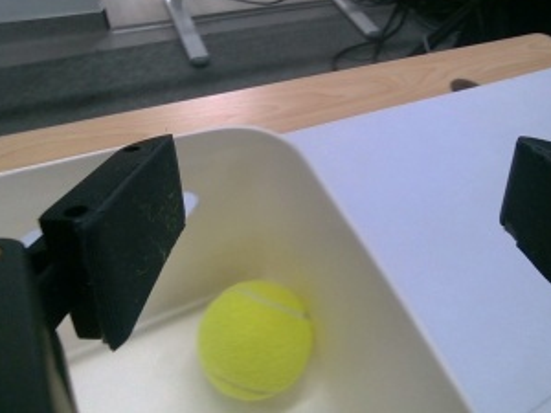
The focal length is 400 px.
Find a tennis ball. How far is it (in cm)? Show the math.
Position in the image: (256, 325)
Edge pixels: (199, 340), (311, 340)
Size in pixels = 311 − 199 = 112 px
True size ≈ 6.4 cm
Distance from the camera = focal length × true size ÷ size in pixels = 400 × 6.4 ÷ 112 = 22.9 cm
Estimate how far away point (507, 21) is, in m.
1.498
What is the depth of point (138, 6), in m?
1.685
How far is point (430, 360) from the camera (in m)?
0.140
